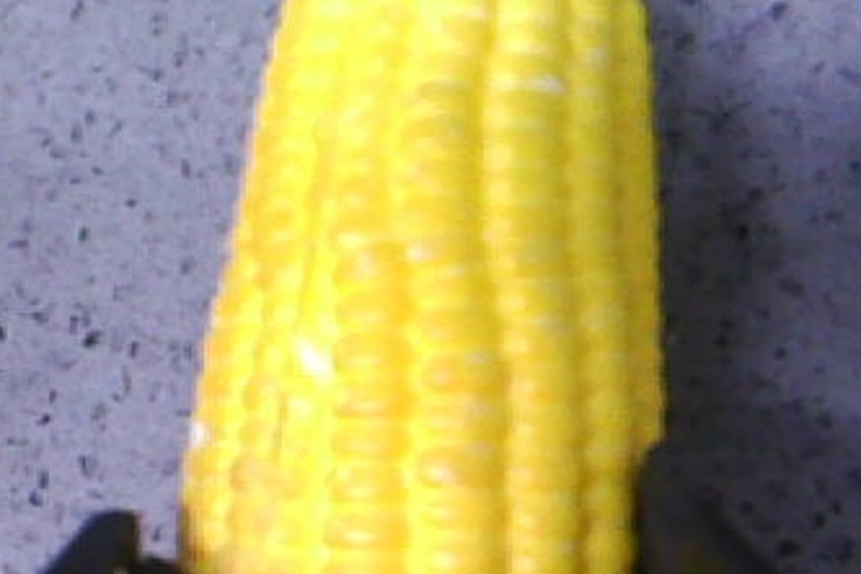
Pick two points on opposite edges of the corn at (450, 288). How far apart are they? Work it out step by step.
Actual size ≈ 4.3 cm
Edges: (222, 280), (656, 297)
Apparent size = √((656 - 222)² + (297 - 280)²) = 434 px
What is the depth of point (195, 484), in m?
0.121
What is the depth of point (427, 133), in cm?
12.0
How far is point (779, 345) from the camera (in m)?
0.151
